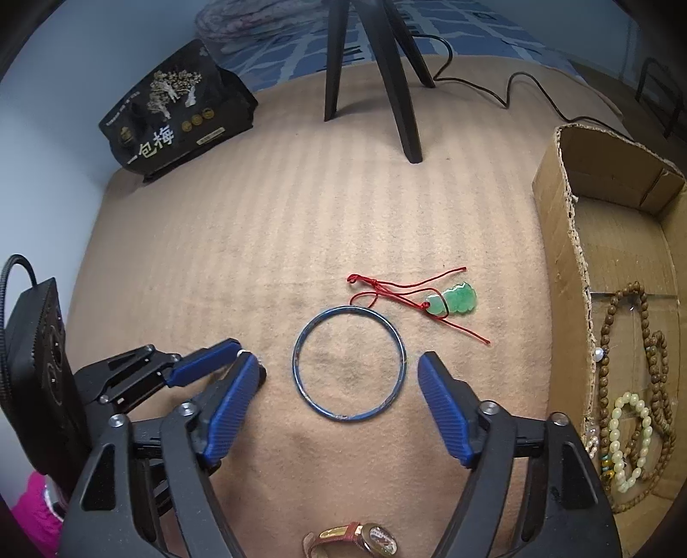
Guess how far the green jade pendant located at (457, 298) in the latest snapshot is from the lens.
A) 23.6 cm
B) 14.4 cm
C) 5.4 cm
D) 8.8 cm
B
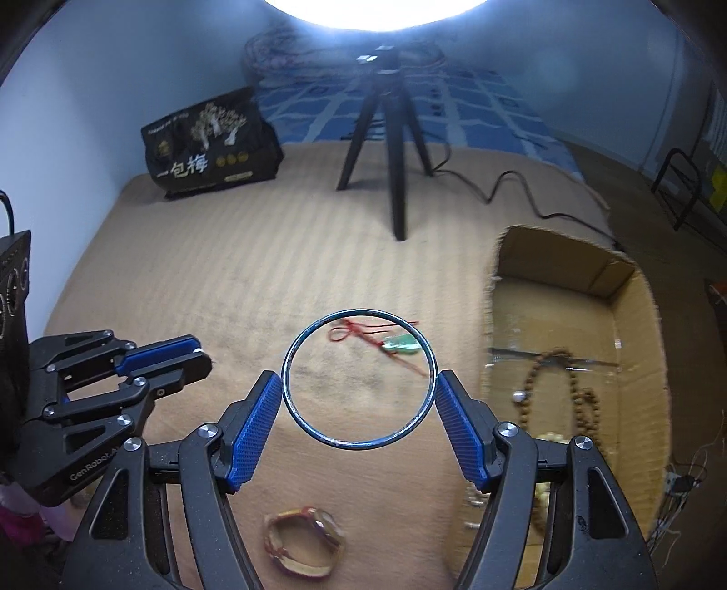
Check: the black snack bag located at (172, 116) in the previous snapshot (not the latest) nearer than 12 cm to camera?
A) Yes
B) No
B
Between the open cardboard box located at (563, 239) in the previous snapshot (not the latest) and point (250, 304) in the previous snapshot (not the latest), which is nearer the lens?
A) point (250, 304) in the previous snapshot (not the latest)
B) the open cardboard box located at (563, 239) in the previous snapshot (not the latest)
B
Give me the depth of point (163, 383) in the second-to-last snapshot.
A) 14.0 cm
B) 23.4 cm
A
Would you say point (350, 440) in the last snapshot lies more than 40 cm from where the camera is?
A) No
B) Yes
A
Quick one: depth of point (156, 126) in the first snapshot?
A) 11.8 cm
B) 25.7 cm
B
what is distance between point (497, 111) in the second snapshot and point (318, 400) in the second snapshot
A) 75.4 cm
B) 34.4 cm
A
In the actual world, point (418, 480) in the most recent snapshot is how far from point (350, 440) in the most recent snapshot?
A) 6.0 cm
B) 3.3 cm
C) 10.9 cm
A
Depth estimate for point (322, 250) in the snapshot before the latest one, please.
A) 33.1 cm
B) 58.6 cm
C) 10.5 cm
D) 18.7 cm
D
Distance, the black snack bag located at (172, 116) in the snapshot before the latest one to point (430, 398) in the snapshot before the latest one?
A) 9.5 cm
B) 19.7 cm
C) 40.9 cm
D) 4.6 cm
C
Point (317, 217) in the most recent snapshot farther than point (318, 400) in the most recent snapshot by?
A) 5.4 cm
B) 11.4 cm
B
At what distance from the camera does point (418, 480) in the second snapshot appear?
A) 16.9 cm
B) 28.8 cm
A
